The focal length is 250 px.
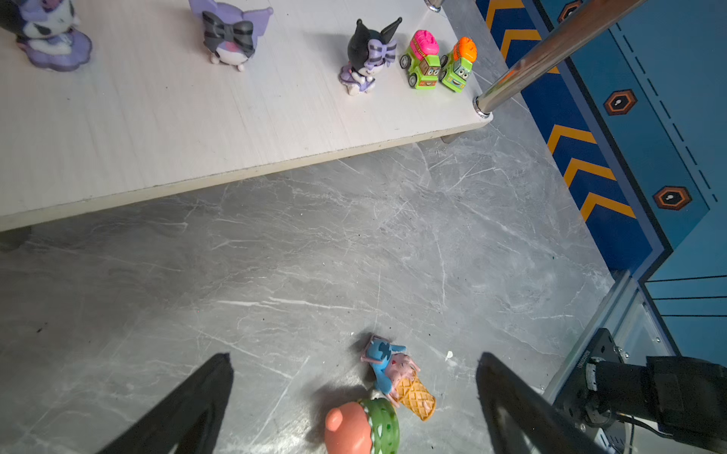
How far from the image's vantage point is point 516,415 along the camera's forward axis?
0.07 meters

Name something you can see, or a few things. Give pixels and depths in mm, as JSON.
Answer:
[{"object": "pink bear", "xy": [356, 428], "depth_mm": 196}, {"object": "floor", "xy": [275, 255], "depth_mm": 239}, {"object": "cone", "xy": [393, 369], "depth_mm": 230}]

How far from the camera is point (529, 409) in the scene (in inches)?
2.71

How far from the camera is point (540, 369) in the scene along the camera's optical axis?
35.8 cm

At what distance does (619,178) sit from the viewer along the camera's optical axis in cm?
53.4

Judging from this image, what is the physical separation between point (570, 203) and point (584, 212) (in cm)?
11.5

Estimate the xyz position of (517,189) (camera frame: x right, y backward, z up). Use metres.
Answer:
(0.291, -0.452, 0.055)

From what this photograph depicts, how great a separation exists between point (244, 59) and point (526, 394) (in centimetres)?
22.9

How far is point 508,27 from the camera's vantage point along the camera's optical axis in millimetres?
613

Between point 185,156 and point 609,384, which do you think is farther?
point 609,384

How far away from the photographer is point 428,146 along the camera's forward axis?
14.82 inches

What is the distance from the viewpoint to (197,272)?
209 millimetres

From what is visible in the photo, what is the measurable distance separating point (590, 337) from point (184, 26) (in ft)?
2.14

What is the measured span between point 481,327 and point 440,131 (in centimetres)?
23.7

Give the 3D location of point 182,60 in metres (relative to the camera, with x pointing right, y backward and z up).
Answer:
(-0.123, -0.183, 0.109)

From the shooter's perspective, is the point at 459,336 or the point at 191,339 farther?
the point at 459,336

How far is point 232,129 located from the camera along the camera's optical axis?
0.611ft

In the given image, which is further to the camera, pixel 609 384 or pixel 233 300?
pixel 609 384
